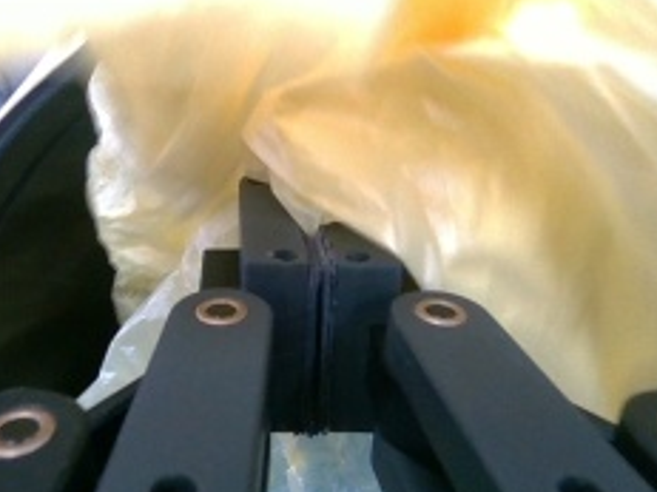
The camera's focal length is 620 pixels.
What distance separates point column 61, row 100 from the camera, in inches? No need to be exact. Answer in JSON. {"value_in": 8}
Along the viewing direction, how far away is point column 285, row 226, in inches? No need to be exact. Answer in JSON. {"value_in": 4}
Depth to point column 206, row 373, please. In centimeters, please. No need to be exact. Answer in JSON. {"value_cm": 7}
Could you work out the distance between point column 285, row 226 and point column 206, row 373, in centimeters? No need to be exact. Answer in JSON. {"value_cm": 4}
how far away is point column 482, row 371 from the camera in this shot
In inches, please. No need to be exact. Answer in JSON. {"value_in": 3}
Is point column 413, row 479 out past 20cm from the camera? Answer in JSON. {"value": false}
